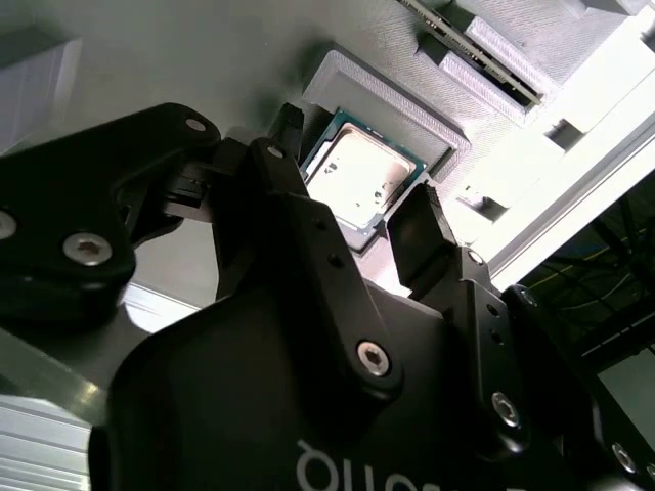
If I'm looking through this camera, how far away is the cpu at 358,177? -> 14.3 cm.
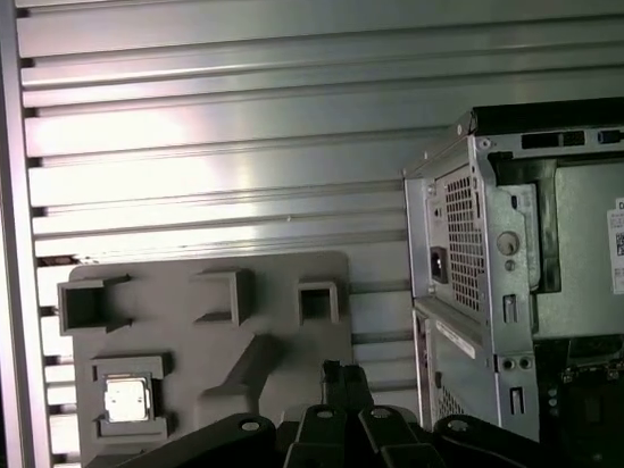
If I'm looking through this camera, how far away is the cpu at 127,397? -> 34.0 cm.
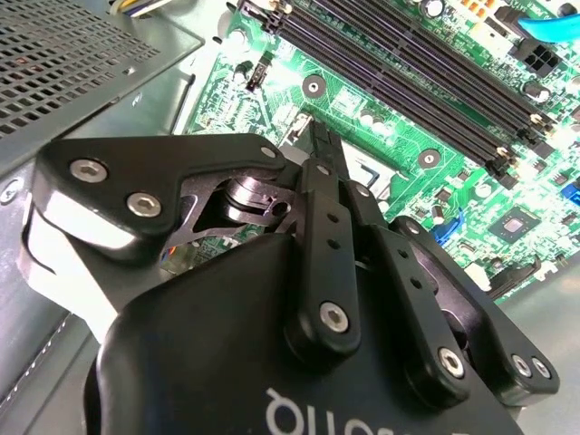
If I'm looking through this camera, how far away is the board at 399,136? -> 19.4 cm.
